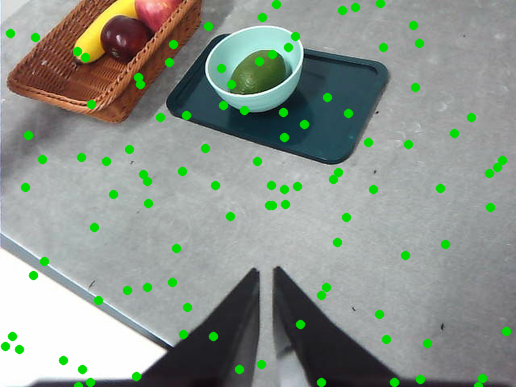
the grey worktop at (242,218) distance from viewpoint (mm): 401
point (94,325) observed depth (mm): 370
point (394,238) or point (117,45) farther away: point (117,45)
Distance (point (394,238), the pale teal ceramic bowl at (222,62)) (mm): 294
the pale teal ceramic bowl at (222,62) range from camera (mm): 459
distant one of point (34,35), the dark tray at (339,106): point (34,35)
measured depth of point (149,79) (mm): 524
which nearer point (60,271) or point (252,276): point (252,276)
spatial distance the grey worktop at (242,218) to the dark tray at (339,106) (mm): 187
